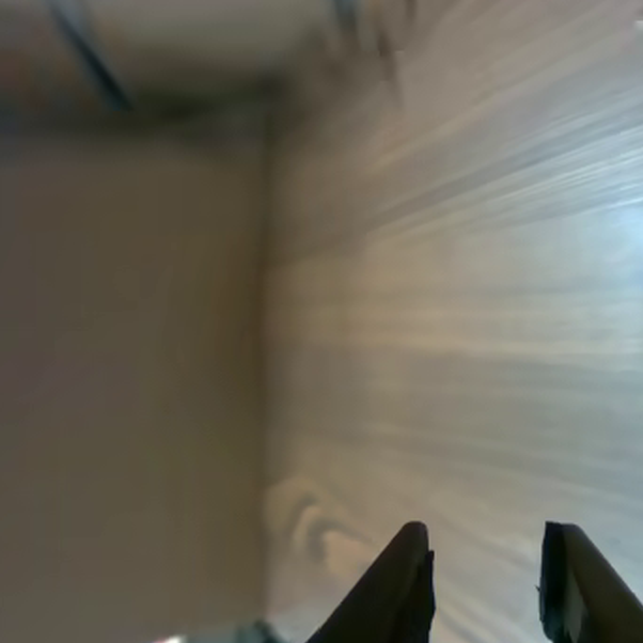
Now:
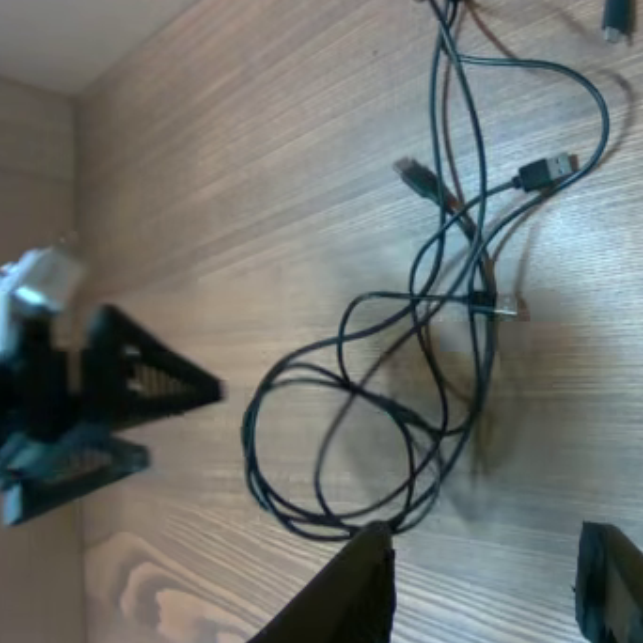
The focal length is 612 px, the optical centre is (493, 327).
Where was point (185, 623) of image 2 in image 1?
[350, 563]
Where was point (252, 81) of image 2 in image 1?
[429, 53]
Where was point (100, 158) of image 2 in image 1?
[286, 132]
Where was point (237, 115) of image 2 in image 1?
[414, 87]
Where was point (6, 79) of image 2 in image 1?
[212, 62]
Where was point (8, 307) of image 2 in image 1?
moved
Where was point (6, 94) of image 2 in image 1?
[211, 76]
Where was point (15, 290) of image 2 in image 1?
moved
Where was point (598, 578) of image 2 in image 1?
on the gripper
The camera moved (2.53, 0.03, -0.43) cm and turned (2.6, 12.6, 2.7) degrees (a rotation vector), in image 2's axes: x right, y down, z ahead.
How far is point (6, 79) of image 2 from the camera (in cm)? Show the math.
In image 1: (212, 62)
Lens distortion: too large to triangulate
Estimated depth ≈ 72.9 cm
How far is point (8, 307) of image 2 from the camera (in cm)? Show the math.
In image 1: it moved, so can't triangulate
Estimated depth ≈ 31.7 cm
